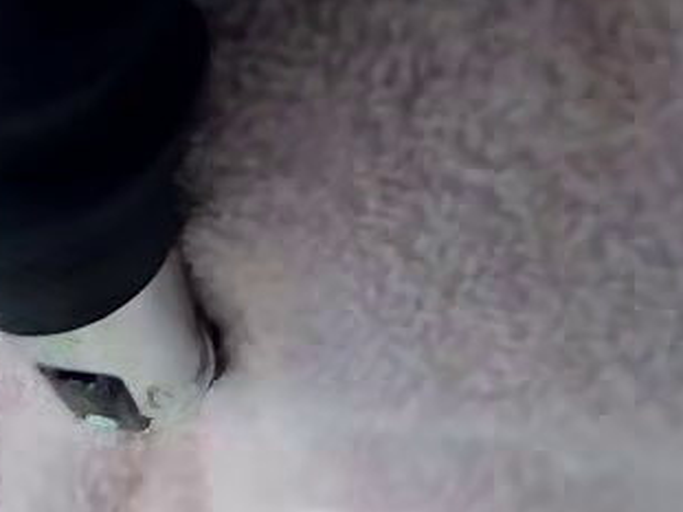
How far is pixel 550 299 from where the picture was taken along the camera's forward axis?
0.298ft

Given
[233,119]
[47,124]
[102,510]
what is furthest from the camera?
[102,510]

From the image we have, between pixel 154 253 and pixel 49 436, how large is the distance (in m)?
0.051

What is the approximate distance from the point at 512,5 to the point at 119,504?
0.088 m

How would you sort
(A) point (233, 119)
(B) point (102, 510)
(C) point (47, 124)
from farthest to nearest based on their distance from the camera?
(B) point (102, 510) > (A) point (233, 119) > (C) point (47, 124)

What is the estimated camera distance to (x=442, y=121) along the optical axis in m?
0.081

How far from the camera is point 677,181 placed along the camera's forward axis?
0.307 feet

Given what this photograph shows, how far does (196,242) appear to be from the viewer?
0.077m

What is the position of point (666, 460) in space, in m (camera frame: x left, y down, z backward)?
(-0.042, 0.027, -0.101)

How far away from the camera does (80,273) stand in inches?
2.32

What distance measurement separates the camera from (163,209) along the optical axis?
2.45 inches

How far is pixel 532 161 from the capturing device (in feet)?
0.283

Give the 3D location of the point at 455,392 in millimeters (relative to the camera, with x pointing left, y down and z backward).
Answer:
(-14, 17, -91)

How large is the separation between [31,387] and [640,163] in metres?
0.090

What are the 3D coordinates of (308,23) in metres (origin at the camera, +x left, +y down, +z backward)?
(0.004, -0.027, -0.075)

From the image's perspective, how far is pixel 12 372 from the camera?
0.095 m

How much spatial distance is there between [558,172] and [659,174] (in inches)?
0.56

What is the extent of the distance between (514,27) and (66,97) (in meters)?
0.056

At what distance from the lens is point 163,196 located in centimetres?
6.2

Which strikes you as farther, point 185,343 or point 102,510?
point 102,510

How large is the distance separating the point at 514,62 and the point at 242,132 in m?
0.034

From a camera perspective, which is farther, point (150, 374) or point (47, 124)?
point (150, 374)

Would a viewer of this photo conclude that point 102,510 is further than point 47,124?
Yes
